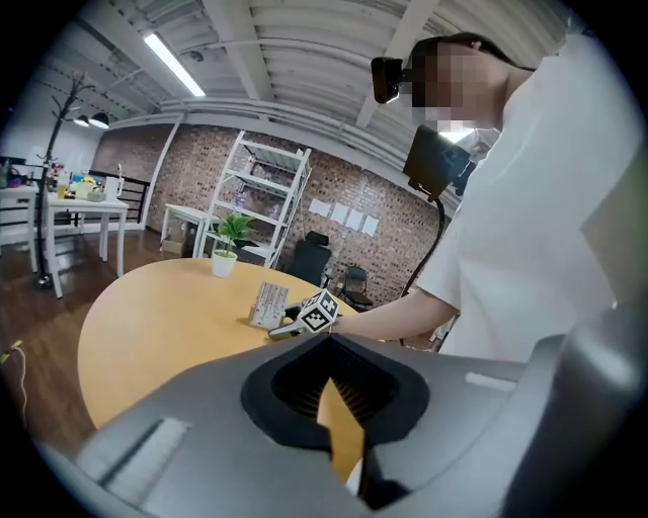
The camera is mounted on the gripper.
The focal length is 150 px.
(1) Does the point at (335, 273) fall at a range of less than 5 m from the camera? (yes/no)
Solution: yes
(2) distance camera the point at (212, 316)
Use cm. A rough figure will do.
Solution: 38
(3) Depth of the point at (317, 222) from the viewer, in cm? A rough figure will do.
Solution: 273
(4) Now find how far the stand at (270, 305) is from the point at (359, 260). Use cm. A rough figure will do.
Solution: 263
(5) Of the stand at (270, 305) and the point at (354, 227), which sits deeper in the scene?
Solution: point at (354, 227)
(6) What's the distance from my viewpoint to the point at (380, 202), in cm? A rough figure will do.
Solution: 280
